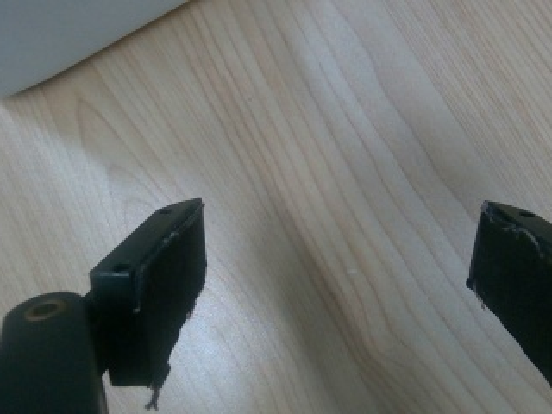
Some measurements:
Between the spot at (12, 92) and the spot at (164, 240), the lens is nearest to the spot at (164, 240).
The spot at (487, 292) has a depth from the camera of 9.2 cm.
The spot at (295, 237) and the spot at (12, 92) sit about 12.4 cm from each other.
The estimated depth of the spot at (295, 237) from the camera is 14.8 cm.
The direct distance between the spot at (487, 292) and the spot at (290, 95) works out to 10.3 cm.
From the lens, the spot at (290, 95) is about 15.4 cm away.
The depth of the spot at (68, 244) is 15.2 cm.
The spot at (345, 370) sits 14.1 cm from the camera.
